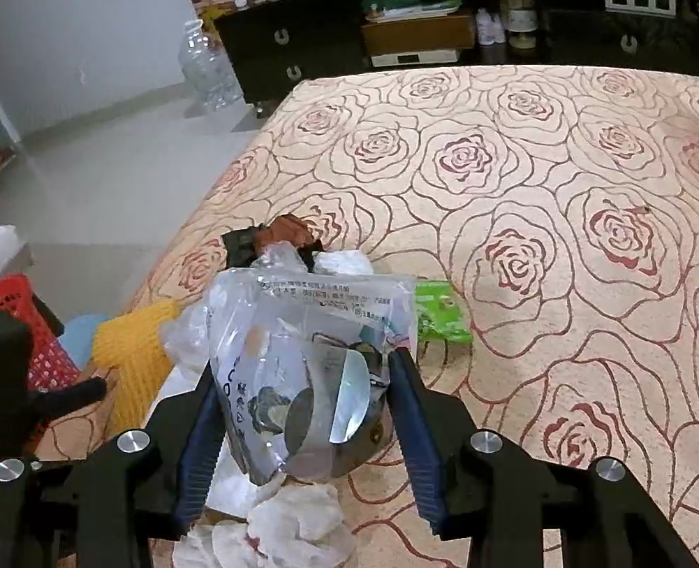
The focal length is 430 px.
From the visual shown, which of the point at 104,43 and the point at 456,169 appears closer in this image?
the point at 456,169

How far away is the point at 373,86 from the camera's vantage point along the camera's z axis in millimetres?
553

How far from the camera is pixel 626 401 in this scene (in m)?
0.20

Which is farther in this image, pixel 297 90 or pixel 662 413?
pixel 297 90

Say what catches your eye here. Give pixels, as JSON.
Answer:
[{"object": "printed clear plastic bag", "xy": [308, 357]}]

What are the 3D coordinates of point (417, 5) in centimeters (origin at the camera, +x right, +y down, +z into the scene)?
(23.7, -88.0, 116.0)

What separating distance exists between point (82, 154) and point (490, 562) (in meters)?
2.55

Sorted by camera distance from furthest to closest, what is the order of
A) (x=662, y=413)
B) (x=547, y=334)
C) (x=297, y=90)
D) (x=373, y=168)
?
(x=297, y=90) → (x=373, y=168) → (x=547, y=334) → (x=662, y=413)

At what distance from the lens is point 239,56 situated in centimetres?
134.9

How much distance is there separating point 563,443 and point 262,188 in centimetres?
35.8

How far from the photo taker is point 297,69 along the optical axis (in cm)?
134.9

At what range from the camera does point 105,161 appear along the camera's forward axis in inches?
70.38

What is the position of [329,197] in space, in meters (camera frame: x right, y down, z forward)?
(-0.018, -0.080, 0.392)

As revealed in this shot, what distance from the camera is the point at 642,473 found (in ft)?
0.56

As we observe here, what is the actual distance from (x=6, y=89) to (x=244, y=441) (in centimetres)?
384.3

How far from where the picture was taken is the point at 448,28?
3.800ft

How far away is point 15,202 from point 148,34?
1236 mm

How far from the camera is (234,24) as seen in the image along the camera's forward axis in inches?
49.24
